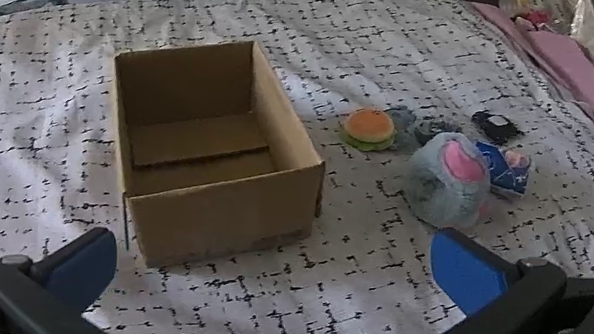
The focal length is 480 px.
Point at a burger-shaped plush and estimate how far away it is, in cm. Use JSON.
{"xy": [370, 130], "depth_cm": 54.2}
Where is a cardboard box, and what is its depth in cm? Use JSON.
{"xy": [240, 185], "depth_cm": 35.9}
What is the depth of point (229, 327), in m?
0.371
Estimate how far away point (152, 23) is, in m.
0.713
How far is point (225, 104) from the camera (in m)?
0.554
